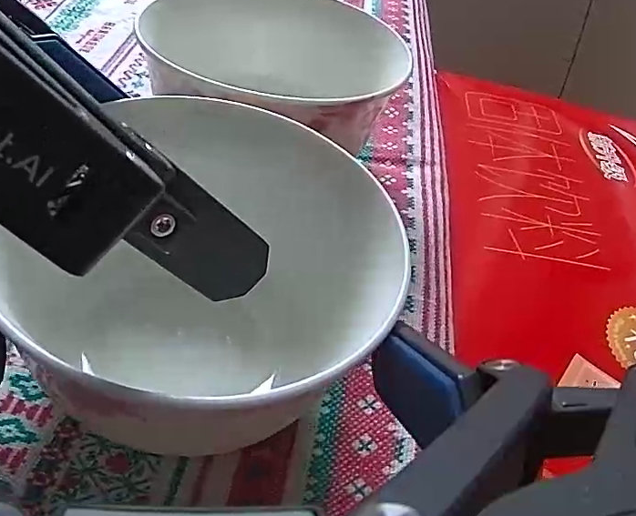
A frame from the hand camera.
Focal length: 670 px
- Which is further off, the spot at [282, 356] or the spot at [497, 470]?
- I think the spot at [282, 356].
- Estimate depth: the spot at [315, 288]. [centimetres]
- About 17.2 centimetres.
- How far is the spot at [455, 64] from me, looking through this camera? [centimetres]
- The depth is 115.9 centimetres.
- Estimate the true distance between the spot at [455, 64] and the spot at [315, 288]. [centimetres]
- My estimate is 107.5 centimetres.
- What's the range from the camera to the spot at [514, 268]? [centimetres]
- Around 27.9 centimetres.
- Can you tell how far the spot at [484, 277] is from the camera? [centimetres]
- Looks like 27.1 centimetres.
